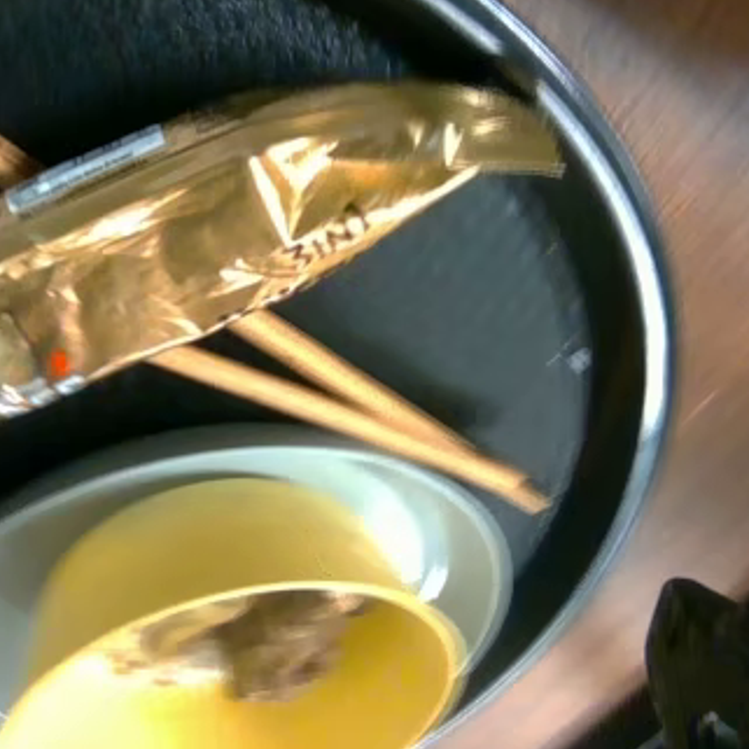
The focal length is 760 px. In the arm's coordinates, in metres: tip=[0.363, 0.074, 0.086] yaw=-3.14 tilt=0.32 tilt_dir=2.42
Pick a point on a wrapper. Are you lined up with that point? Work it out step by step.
Wrapper: at (157, 236)
Spot straight below the gripper: (204, 324)
Offset right in the picture ≈ -0.007 m
Offset up in the picture ≈ 0.019 m
Picture right, in the arm's axes = (cos(yaw), sin(yaw)) = (cos(-3.14), sin(-3.14)) = (-1.000, -0.002)
Picture up, in the arm's axes = (-sin(yaw), cos(yaw)) = (0.002, -1.000)
Move = offset right × picture right + offset up × picture up = -0.007 × (-1.000, -0.002) + 0.019 × (0.002, -1.000) = (0.007, -0.019) m
Target = tip + move = (0.363, 0.074) + (0.007, -0.019) = (0.370, 0.055) m
Distance to move = √(0.007² + (-0.019)²) = 0.02025 m
Lined up (within 0.02 m)? 0.02025 ≥ 0.02, so no
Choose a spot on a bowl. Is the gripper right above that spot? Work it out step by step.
Bowl: at (229, 537)
Spot straight below the gripper: (204, 324)
Offset right in the picture ≈ 0.002 m
Offset up in the picture ≈ -0.057 m
Picture right, in the arm's axes = (cos(yaw), sin(yaw)) = (cos(-3.14), sin(-3.14)) = (-1.000, -0.002)
Picture up, in the arm's axes = (-sin(yaw), cos(yaw)) = (0.002, -1.000)
Move = offset right × picture right + offset up × picture up = 0.002 × (-1.000, -0.002) + (-0.057) × (0.002, -1.000) = (-0.002, 0.057) m
Target = tip + move = (0.363, 0.074) + (-0.002, 0.057) = (0.361, 0.131) m
Distance to move = √((-0.002)² + 0.057²) = 0.057 m
Lined up (within 0.02 m)? 0.057 ≥ 0.02, so no
